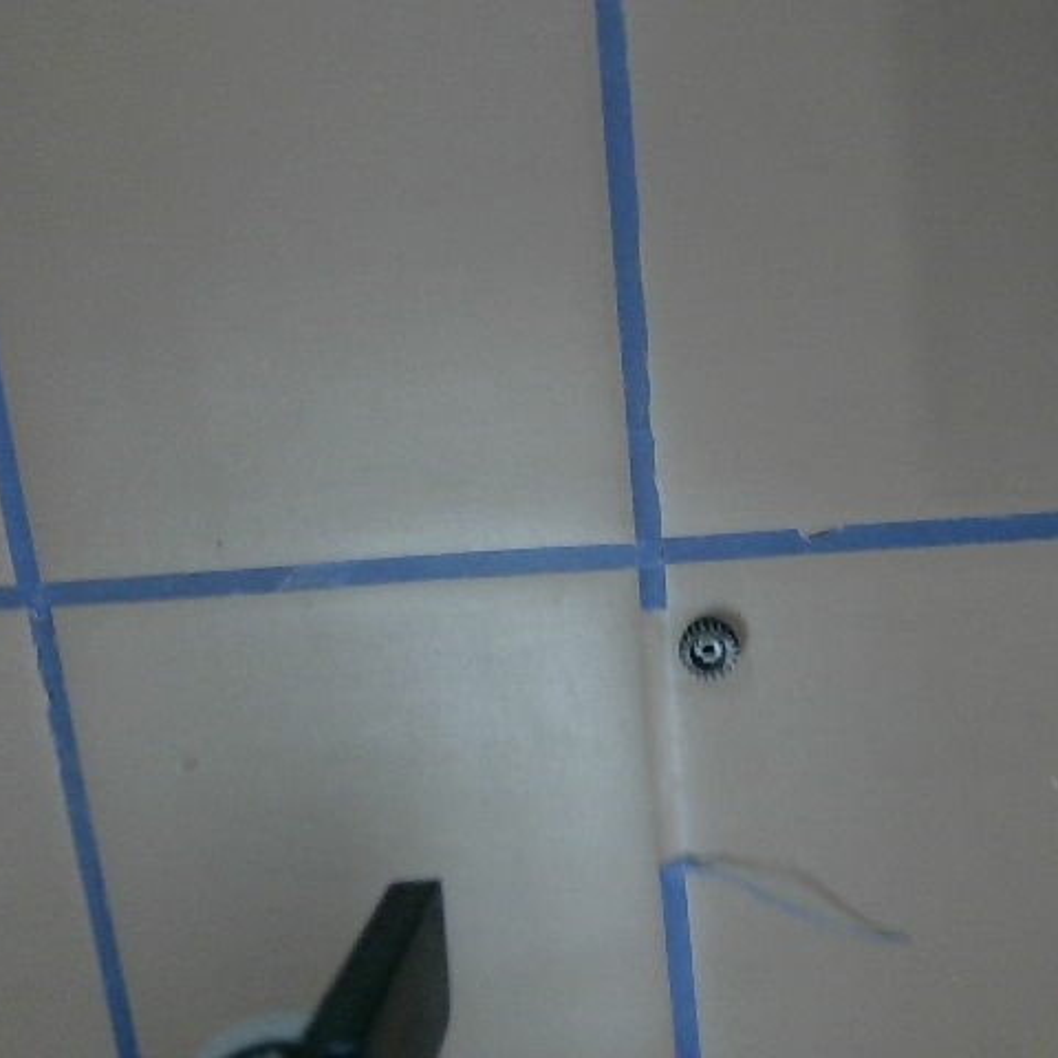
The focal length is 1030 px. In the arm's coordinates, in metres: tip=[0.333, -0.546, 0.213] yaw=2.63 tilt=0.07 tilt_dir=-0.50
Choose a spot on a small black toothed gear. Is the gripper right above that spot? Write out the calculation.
Small black toothed gear: pixel (710, 649)
Spot straight below the gripper: (752, 618)
Error right in the image: about -0.016 m
Error up in the image: about -0.011 m
Image right, in the arm's axes = (cos(yaw), sin(yaw)) = (cos(2.63), sin(2.63)) = (-0.872, 0.490)
Image up, in the arm's axes = (-sin(yaw), cos(yaw)) = (-0.490, -0.872)
Move = error right * image right + error up * image up = -0.016 * (-0.872, 0.490) + (-0.011) * (-0.490, -0.872) = (0.019, 0.002) m
Target = tip + move = (0.333, -0.546) + (0.019, 0.002) = (0.352, -0.544) m
Length of the move = sqrt(0.019^2 + 0.002^2) = 0.019 m
Lined up (within 0.02 m)? 0.019 < 0.02, so yes
